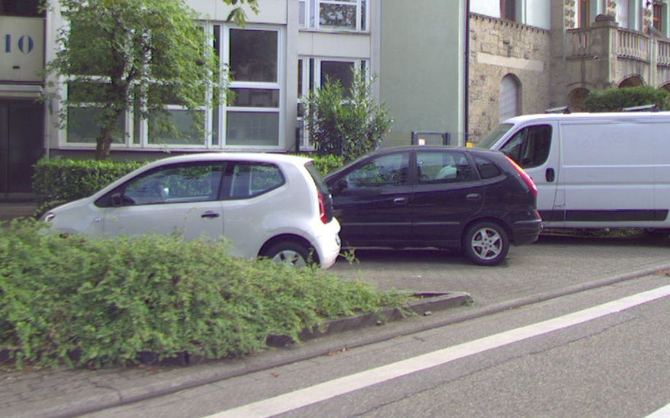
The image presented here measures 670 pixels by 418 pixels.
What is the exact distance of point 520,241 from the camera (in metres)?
10.2

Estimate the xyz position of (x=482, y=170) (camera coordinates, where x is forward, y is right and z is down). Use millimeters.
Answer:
(11523, 2288, -586)

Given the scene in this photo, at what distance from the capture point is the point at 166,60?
1285 centimetres

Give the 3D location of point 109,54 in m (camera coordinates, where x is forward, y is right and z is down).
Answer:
(13.19, -4.23, -2.78)

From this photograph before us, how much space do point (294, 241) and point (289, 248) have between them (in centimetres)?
10

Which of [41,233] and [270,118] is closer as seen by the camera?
[41,233]

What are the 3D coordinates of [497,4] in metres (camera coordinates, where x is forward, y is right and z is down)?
(22.49, 5.02, -6.11)

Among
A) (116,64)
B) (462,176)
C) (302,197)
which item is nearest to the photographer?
(302,197)

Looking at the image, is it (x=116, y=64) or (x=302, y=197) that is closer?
(x=302, y=197)

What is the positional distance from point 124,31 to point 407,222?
21.5 feet

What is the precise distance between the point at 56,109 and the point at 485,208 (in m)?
9.99

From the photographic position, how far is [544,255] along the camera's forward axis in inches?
426

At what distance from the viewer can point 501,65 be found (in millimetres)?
22824

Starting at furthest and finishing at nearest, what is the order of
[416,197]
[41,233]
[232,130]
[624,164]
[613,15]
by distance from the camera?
[613,15] → [232,130] → [624,164] → [416,197] → [41,233]

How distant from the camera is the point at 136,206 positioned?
7.77 m

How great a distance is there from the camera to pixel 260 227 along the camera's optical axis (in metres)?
7.71

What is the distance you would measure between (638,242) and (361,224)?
17.4 feet

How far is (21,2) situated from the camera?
72.3ft

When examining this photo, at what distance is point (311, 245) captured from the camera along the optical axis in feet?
25.3

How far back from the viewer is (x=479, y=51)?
71.9ft

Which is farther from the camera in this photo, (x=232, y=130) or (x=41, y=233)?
(x=232, y=130)

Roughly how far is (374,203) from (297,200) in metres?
2.54

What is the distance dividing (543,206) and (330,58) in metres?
12.3
